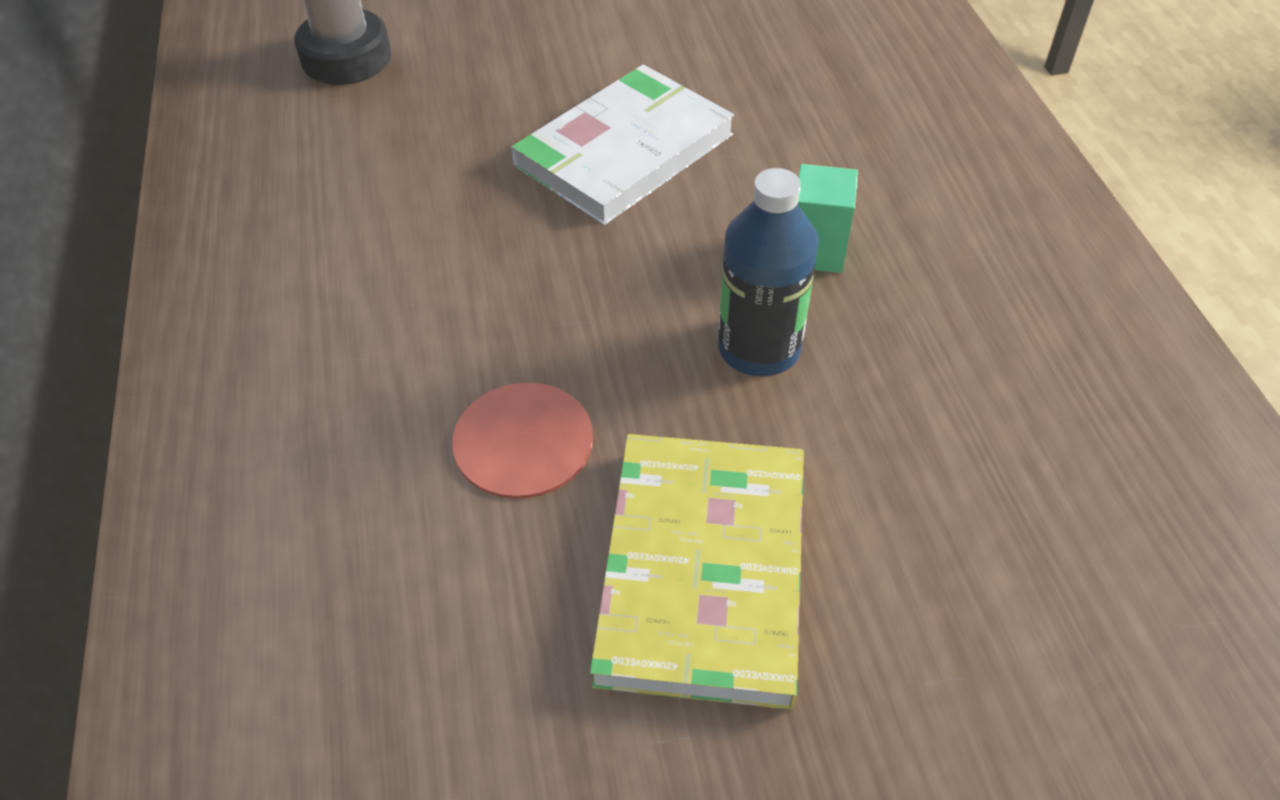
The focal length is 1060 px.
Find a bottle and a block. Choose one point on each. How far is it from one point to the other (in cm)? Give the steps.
Bottle: at (767, 278), depth ≈ 72.8 cm
Block: at (829, 211), depth ≈ 82.9 cm
Difference across the image ≈ 8.8 cm
Depth difference = 82.9 − 72.8 = 10.1 cm
Straight-line distance = √(difference across the image² + depth difference²) = √(8.8² + 10.1²) = 13.4 cm
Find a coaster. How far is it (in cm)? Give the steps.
Location: (522, 440)
Edge pixels: (453, 441), (592, 441)
Span in pixels = 592 − 453 = 139 px
Physical span ≈ 10.1 cm
Depth = focal length × physical span ÷ span in pixels = 1060 × 10.1 ÷ 139 = 77.0 cm
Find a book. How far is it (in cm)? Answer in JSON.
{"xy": [622, 143], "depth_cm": 95.2}
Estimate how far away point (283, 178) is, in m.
0.964
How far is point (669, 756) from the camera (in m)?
0.628
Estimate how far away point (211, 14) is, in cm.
113.5
